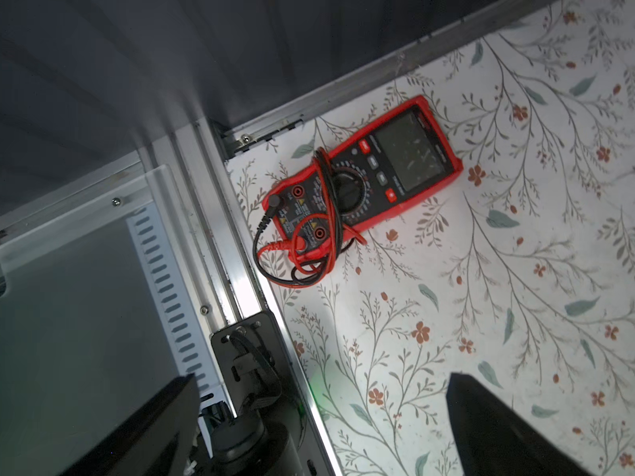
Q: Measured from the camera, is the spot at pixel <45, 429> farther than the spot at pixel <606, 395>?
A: Yes.
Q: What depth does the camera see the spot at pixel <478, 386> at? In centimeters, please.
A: 8.4 centimeters.
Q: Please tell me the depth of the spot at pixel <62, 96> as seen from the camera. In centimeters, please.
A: 21.5 centimeters.
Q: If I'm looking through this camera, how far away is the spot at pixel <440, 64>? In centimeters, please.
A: 28.5 centimeters.
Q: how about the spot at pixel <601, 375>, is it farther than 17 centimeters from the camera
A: Yes.
